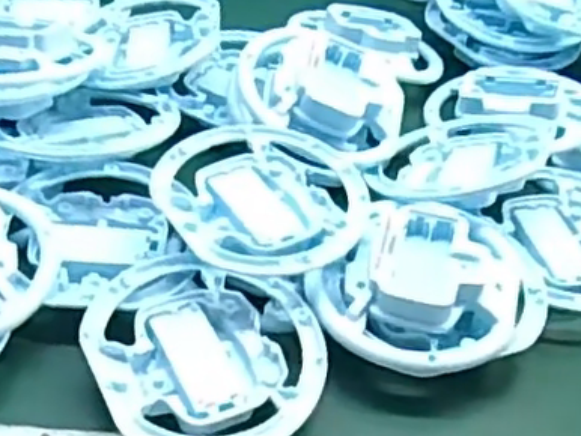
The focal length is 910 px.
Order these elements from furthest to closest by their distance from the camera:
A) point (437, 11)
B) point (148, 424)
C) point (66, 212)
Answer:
point (437, 11) > point (66, 212) > point (148, 424)

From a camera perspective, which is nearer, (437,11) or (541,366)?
(541,366)

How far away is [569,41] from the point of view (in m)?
0.61

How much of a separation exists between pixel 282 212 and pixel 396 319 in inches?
3.18

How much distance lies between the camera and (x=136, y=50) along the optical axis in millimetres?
558

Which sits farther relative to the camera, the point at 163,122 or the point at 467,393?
the point at 163,122

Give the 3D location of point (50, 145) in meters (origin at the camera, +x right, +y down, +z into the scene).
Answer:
(-0.129, -0.039, 0.486)

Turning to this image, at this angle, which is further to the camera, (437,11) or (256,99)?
(437,11)

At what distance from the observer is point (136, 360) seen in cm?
39.9

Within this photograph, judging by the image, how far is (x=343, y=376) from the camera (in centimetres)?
43.6

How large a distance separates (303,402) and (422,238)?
106 mm

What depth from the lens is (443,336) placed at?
0.43 m

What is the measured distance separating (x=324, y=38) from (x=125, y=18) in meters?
0.14

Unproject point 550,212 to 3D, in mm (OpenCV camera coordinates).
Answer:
(144, -3, 510)

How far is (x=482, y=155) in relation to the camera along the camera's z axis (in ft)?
1.71

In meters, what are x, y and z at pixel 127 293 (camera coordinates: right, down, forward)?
(-0.075, 0.035, 0.416)

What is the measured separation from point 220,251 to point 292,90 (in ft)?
0.41

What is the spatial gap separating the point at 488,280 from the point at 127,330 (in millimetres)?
168

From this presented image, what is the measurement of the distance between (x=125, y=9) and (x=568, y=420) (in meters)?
0.38

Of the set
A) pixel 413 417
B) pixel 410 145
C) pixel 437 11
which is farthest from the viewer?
pixel 437 11

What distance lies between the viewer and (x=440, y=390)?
439 mm

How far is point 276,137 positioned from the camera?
489 millimetres

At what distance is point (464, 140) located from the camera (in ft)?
1.77
